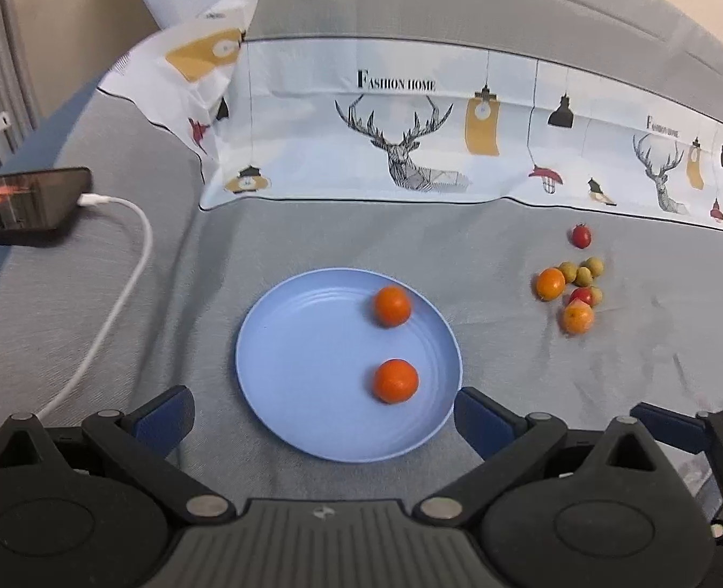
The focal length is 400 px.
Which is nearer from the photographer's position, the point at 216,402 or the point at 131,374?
the point at 131,374

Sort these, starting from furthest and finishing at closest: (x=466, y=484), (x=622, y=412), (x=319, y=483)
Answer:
(x=622, y=412) → (x=319, y=483) → (x=466, y=484)

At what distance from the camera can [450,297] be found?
0.428m

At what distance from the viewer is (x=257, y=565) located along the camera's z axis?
0.150 ft

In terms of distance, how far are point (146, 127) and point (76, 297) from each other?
234 millimetres

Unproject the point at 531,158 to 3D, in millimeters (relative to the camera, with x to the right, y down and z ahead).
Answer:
(308, -239, 638)

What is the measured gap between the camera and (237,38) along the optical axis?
1.461 feet

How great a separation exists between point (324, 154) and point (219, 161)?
161mm

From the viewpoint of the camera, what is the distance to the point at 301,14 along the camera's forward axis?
1.539 feet

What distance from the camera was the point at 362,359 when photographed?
1.168ft

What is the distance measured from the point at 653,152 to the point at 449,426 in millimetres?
778

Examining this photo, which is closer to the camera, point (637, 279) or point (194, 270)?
point (194, 270)

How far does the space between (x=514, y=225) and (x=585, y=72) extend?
1.210ft

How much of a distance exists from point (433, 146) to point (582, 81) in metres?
0.327

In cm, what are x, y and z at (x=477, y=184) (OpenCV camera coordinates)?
(17.9, -16.6, 57.6)

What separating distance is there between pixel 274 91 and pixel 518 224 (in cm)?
40.7

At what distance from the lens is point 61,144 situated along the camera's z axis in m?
0.259

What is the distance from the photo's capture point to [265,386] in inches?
12.43

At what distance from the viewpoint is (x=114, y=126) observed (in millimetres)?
301

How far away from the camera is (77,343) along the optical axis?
179mm

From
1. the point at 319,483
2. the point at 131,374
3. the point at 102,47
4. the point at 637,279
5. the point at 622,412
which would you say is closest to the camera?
the point at 131,374

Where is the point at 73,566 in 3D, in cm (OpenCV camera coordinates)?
(-4.0, 3.9, 3.5)

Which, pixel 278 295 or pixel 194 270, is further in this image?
pixel 194 270
